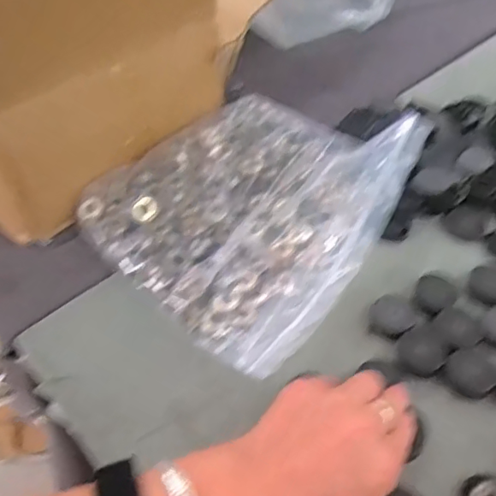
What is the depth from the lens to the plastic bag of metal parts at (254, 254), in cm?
44.8
